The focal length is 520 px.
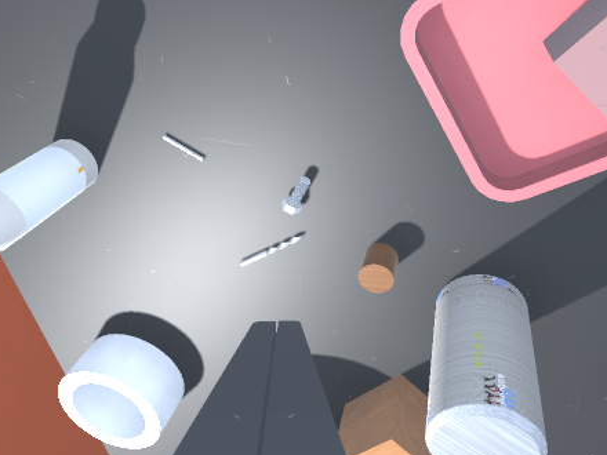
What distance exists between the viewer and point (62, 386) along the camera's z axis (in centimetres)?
51.0

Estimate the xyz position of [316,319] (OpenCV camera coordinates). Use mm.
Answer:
(12, 77, 441)

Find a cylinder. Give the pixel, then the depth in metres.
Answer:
(378, 268), 0.362 metres

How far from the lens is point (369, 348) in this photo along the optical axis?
443 millimetres

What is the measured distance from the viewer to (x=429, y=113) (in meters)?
0.319

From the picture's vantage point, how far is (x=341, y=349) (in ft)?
1.485

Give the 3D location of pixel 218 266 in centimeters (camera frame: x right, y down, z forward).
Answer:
(-7.0, 3.2, 43.9)

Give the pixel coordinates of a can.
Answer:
(484, 383)

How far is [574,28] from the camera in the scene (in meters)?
0.248

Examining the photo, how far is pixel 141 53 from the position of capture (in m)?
0.352

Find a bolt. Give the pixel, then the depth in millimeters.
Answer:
[295, 197], 369 millimeters

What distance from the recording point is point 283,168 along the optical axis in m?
0.370

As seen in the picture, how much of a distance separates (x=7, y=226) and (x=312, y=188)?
0.653 ft

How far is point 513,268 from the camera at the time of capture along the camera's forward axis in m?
0.362
